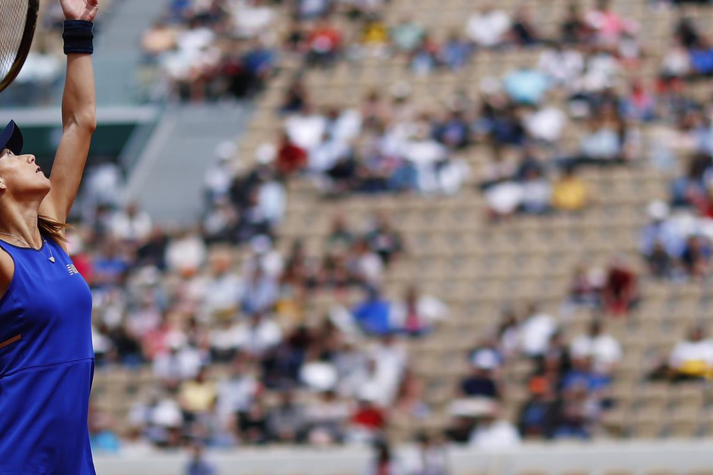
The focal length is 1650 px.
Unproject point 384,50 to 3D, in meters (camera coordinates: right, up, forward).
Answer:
(0.38, 2.53, 22.24)

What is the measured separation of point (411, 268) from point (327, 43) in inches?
207

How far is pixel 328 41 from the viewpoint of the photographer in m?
22.4

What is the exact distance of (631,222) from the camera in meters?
18.1

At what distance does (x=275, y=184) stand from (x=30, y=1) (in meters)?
15.3

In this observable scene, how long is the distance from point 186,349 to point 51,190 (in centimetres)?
1216

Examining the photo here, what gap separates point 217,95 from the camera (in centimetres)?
2271

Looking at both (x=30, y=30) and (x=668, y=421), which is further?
(x=668, y=421)

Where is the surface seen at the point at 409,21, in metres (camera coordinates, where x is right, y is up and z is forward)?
(0.74, 3.00, 22.78)

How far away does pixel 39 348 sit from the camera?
4346 mm

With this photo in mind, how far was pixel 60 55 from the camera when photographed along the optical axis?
2210 centimetres

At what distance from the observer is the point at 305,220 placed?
1922 centimetres

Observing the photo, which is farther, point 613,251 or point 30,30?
point 613,251

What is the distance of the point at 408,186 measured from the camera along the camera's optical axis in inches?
761

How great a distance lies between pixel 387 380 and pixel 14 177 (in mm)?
11646

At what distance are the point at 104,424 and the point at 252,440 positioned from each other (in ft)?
5.34

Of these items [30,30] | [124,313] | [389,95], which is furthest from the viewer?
[389,95]

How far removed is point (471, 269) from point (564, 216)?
1.30m

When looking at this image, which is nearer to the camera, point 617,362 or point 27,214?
point 27,214

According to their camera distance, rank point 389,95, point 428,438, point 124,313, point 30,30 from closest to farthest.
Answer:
point 30,30
point 428,438
point 124,313
point 389,95

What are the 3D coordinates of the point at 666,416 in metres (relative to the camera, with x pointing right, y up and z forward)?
(2.84, -1.64, 15.09)

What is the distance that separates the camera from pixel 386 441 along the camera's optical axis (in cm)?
1449

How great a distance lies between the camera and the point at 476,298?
57.3ft
